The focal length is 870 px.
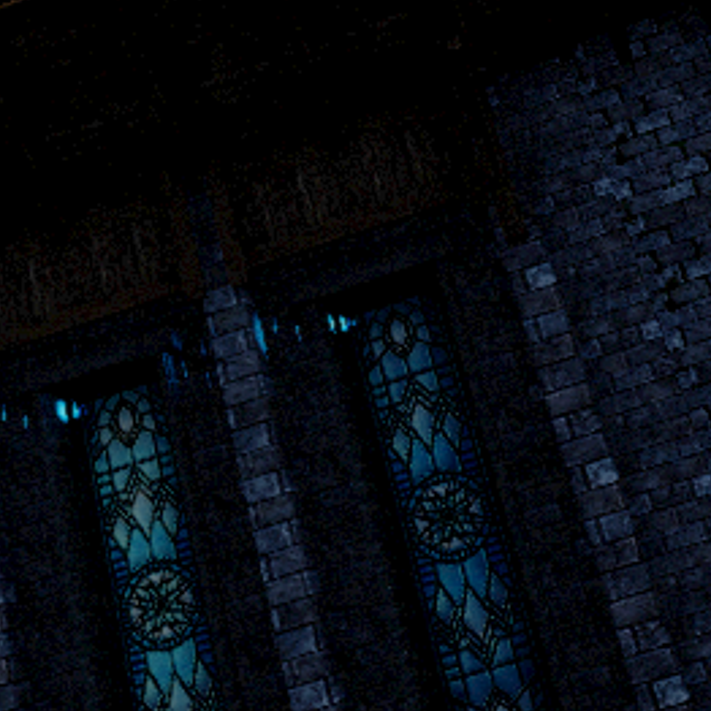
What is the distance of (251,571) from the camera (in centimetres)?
868

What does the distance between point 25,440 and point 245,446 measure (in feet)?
8.26

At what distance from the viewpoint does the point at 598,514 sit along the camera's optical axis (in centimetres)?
747

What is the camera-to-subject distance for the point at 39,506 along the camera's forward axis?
954cm

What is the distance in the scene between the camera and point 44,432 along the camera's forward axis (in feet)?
31.3

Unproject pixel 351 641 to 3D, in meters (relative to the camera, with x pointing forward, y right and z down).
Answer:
(8.23, 0.03, 2.68)

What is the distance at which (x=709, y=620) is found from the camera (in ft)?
23.1

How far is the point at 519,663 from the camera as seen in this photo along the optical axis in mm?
7909

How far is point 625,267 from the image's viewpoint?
25.9 ft

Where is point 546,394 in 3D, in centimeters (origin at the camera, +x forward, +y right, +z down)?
(783, 181, 37)

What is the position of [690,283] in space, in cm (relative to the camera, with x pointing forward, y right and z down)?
(767, 315, -67)

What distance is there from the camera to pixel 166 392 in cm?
922

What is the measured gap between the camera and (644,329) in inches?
304
